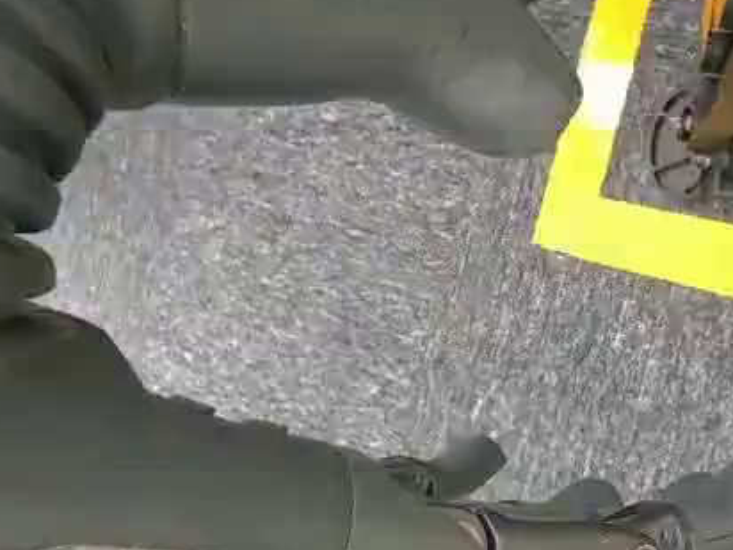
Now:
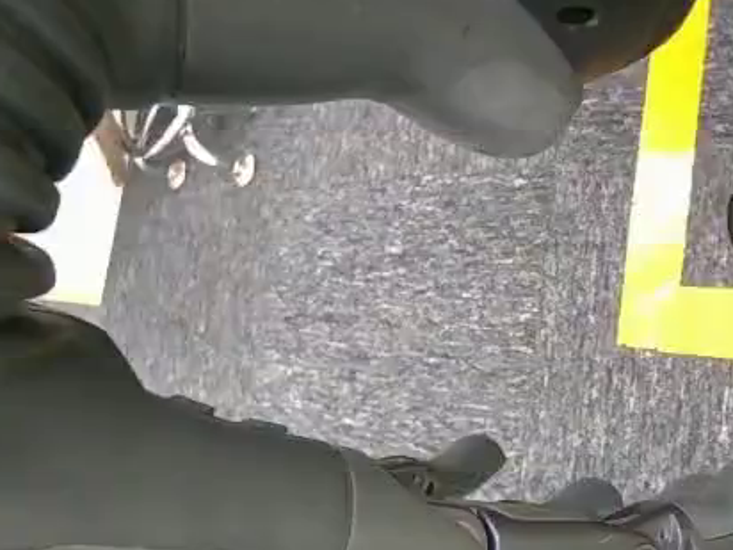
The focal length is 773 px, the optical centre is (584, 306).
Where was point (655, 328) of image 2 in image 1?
[570, 233]
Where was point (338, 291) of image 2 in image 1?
[268, 150]
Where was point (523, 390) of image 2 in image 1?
[438, 274]
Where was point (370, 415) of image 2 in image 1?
[287, 278]
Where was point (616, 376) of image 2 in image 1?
[527, 273]
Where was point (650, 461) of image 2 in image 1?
[547, 357]
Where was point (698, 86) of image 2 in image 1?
[647, 2]
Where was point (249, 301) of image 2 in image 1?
[175, 146]
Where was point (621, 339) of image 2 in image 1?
[537, 238]
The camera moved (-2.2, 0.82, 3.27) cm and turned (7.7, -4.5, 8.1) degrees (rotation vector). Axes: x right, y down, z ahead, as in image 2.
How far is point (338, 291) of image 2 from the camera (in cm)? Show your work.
In image 1: (268, 150)
Lens distortion: small
With the camera's turn undone = (268, 150) rotated by (-7.7, 4.5, -8.1) degrees = (330, 298)
Disparity in x = 330 − 338 = -8 px, too small to triangulate
Depth ≈ 90.7 cm
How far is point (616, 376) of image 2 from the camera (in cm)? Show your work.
In image 1: (527, 273)
Lens distortion: small
With the camera's turn undone = (527, 273) rotated by (-7.7, 4.5, -8.1) degrees = (591, 381)
Disparity in x = 591 − 616 = -25 px
Pixels from centre = 591 − 584 = 7 px
Depth = (focal length × move right − pixels from centre × move ahead) ÷ disparity = (773 × (-2.2) − 7 × 3.27) ÷ (-25) = (-1700.6 − 22.89) ÷ (-25) = -1723.49 ÷ (-25) = 68.9 cm
